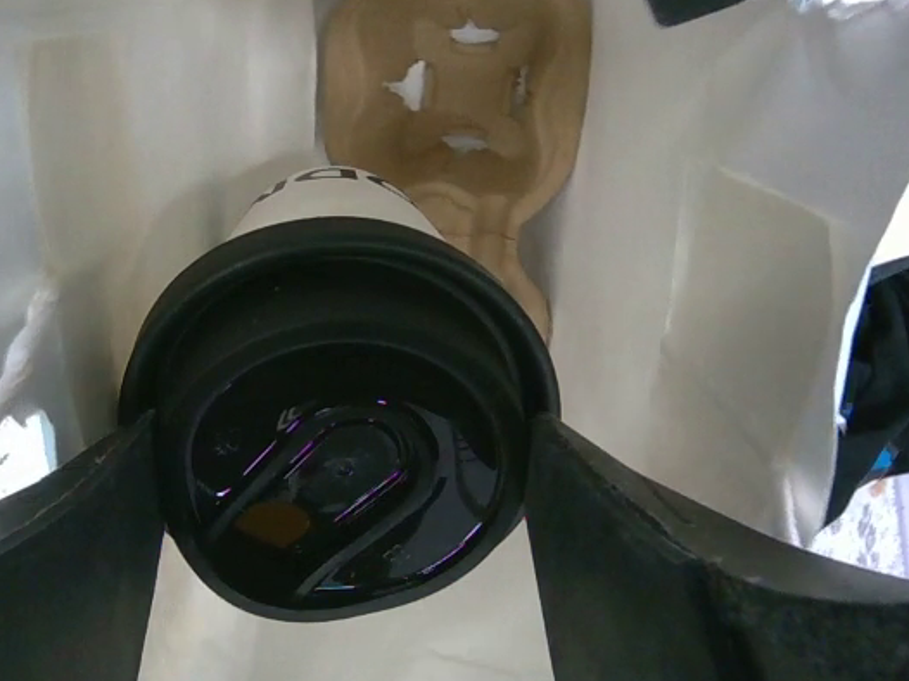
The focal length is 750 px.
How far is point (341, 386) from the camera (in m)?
0.134
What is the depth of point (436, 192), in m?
0.249
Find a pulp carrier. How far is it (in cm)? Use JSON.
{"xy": [457, 68], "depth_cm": 23.9}
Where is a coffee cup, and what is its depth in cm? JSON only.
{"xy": [336, 413], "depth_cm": 13.6}
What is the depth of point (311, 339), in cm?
12.8
